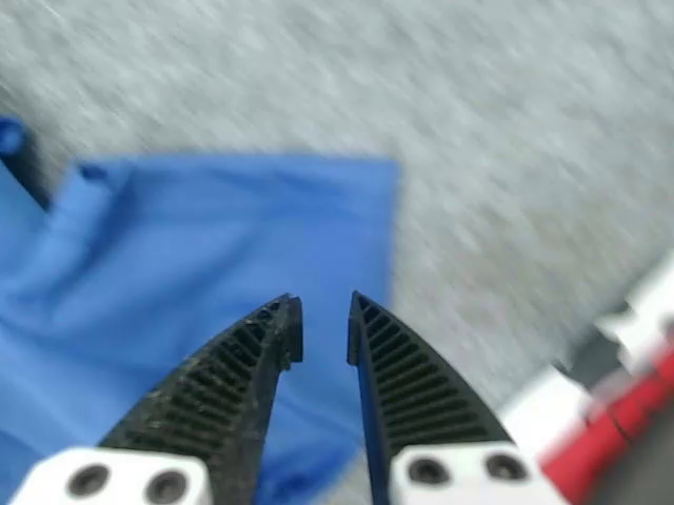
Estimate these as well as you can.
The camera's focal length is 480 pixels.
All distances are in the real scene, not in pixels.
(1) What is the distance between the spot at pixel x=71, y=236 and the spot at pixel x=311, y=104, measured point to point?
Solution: I'd say 3.6 inches.
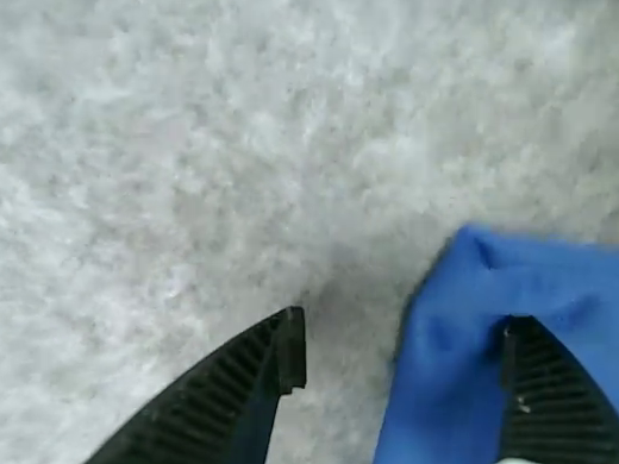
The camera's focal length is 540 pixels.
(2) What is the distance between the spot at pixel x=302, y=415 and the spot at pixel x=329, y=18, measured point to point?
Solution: I'd say 3.8 inches.
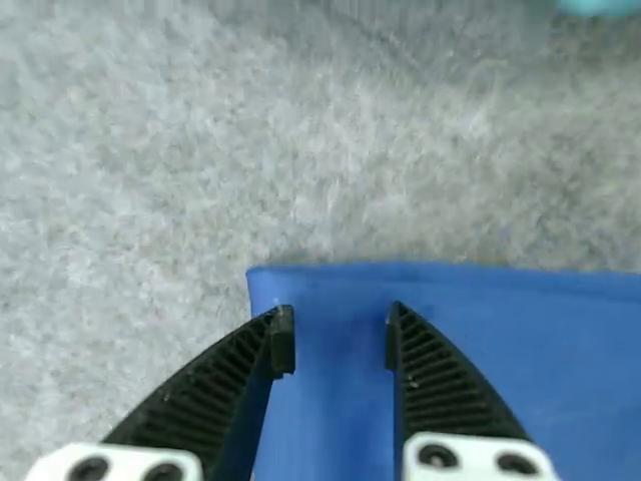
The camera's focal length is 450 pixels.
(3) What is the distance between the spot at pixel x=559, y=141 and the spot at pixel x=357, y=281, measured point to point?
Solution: I'd say 2.9 inches.
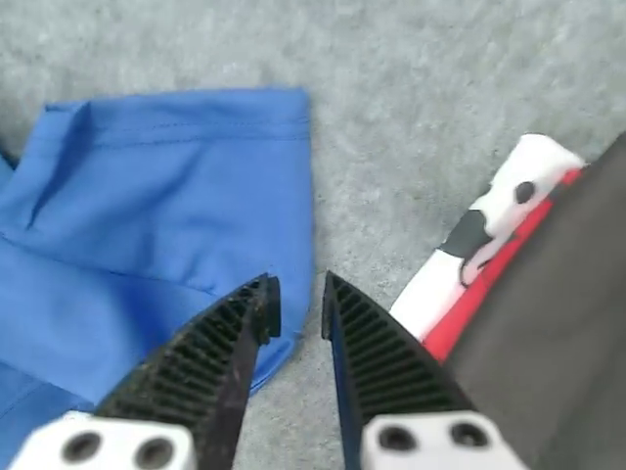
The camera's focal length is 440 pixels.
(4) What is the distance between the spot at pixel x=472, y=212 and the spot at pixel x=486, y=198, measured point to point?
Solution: I'd say 0.3 inches.
